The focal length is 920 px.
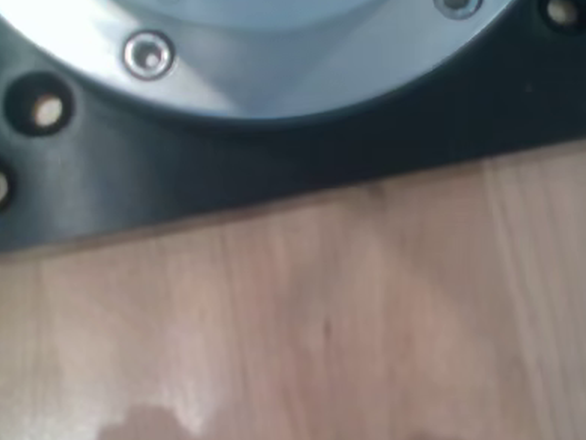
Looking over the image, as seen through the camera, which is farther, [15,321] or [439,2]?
[15,321]

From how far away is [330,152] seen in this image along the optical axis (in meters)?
0.157

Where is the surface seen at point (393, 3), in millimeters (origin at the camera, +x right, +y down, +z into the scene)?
(14, -30, 129)

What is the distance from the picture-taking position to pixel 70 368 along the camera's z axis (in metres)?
0.171

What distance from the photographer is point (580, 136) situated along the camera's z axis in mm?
167

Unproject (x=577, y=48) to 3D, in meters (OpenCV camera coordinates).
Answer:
(0.052, -0.031, 0.167)

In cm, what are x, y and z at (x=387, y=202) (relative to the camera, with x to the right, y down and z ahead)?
(1.8, -0.3, 17.1)

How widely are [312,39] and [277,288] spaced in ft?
0.171

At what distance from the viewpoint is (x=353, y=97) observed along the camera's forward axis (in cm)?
15.2

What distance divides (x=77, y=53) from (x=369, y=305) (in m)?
0.067

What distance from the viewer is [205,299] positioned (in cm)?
17.1

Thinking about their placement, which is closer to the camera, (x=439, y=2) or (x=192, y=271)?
(x=439, y=2)

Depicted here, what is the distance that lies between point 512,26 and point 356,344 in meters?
0.063

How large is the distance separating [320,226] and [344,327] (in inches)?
0.76

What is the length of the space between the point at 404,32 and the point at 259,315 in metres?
0.059

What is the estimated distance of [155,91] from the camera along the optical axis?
155 millimetres

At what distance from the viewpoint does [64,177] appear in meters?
0.169

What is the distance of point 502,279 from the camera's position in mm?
169

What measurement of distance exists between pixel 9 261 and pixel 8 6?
0.046 meters

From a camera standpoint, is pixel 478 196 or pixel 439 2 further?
pixel 478 196

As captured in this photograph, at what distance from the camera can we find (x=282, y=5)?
12.1cm
